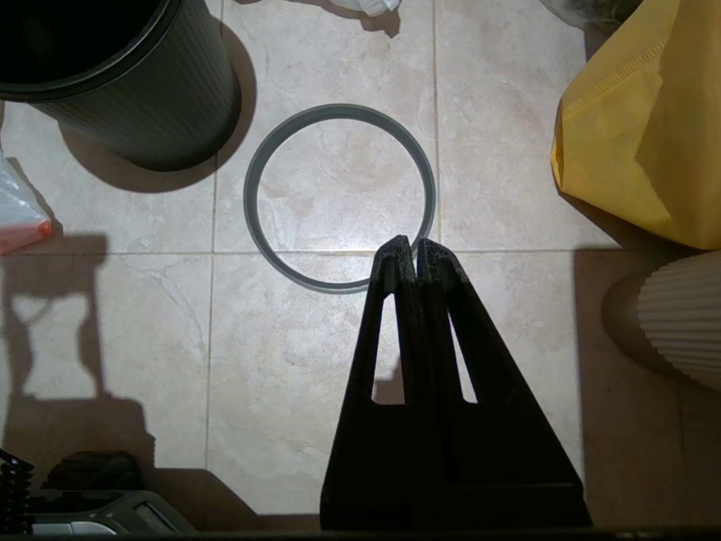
Work out how far the spot at (310, 497) is from the camera's viewpoint. Give it in mm.
615
how far away is the spot at (472, 110) from the camera in this shot
Give it in mm.
663
Please determine how far apart the spot at (405, 172) and the spot at (618, 287) are. Give it in mm.
314
distance camera the spot at (157, 351)
Give it in mm.
644
how far away is the spot at (405, 172) from the camera in this shot
Give it in mm.
658
